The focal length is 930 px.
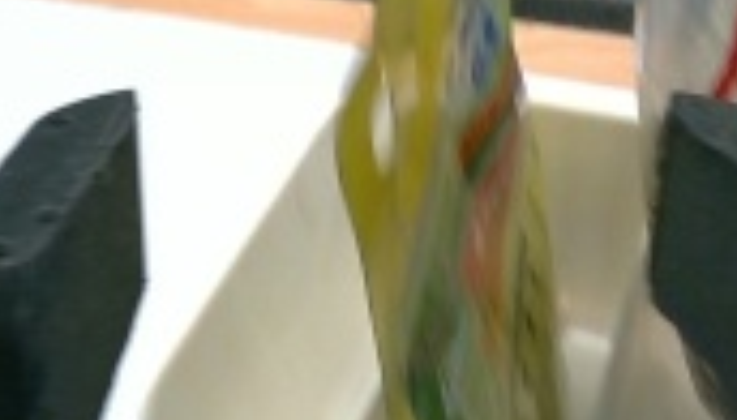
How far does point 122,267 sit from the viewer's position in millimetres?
92

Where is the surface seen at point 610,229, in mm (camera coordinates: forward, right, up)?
(276, 69, -5)

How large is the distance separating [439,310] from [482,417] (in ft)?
0.114

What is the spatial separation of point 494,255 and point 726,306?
68mm

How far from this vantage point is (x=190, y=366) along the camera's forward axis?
0.728ft

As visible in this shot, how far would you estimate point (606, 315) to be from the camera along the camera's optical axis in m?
0.299

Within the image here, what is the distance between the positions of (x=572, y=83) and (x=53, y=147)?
344 mm

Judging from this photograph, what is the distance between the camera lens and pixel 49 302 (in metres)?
0.072

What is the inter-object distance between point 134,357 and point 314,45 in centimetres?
18.1

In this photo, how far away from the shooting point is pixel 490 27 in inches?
5.54

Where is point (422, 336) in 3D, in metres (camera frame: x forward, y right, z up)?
(0.125, 0.007, -0.016)

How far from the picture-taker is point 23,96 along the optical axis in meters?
0.443

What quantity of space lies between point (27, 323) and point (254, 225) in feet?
0.555

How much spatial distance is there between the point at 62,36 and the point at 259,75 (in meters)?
0.121

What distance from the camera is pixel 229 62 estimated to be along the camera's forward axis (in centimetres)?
43.9

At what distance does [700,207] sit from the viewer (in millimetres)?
92

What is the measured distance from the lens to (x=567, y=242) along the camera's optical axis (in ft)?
0.935

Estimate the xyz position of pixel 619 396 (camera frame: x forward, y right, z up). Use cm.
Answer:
(28.1, 7.2, -5.3)
